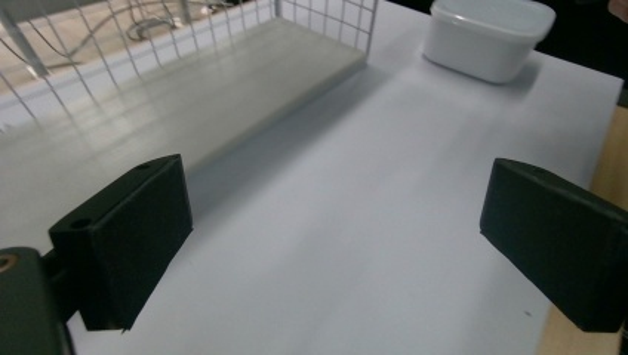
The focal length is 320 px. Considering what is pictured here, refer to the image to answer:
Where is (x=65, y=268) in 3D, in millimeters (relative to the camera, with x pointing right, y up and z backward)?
(-47, -18, -61)

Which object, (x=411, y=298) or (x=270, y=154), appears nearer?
(x=411, y=298)

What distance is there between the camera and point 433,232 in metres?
0.241

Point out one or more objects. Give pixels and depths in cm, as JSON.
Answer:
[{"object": "white tub", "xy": [489, 33], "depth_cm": 34.1}]

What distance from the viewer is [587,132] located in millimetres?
329

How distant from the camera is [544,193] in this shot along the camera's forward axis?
0.205 ft

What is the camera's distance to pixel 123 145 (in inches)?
10.47

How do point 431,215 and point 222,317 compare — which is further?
point 431,215

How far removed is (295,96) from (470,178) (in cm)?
18.0

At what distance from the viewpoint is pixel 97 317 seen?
0.065 metres

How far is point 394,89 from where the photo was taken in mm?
364

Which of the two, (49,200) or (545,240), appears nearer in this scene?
(545,240)

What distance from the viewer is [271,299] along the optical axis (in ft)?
0.664

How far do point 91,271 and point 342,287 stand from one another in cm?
17.0

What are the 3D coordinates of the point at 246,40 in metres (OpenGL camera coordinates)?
(-0.081, 0.168, -0.394)

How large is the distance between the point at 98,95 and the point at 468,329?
0.368 meters

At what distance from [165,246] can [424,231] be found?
20.3 cm

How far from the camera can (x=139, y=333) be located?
0.607 ft
